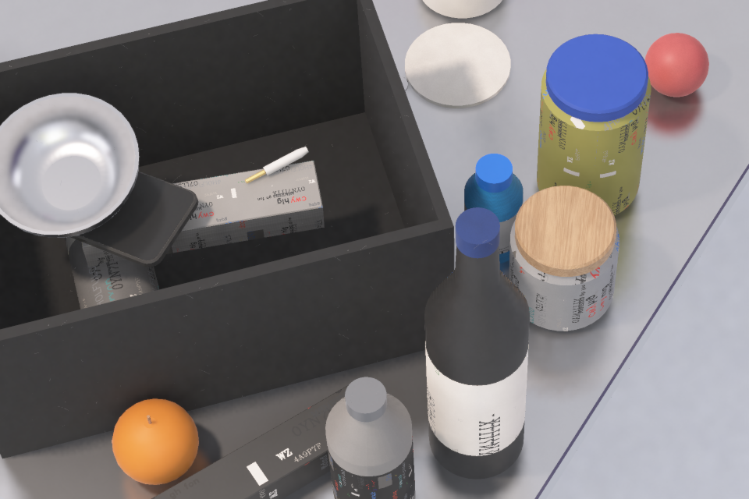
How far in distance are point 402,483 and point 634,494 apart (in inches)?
36.66

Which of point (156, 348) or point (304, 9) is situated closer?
point (156, 348)

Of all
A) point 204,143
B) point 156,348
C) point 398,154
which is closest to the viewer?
point 156,348

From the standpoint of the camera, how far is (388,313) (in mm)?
1545

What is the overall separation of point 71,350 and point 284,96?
34.3 centimetres

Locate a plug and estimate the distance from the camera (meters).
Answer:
(279,164), 1.576 meters

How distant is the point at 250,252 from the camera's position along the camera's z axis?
166.4 centimetres

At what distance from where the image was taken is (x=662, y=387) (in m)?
2.42

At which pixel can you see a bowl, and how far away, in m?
[65,164], 1.569 m

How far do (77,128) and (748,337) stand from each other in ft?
3.80

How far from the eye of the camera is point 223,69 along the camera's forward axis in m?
1.64

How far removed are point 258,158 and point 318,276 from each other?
10.68 inches

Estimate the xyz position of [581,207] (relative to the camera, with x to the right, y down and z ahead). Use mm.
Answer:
(166, -33, 1562)

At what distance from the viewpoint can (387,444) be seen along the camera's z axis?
142.0 cm

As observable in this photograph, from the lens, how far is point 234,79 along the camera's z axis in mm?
1656

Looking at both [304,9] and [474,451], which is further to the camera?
[304,9]

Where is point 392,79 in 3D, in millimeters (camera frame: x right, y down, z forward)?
(15, -135, 1548)

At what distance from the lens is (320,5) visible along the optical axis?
63.32 inches

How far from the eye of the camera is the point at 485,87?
68.91 inches
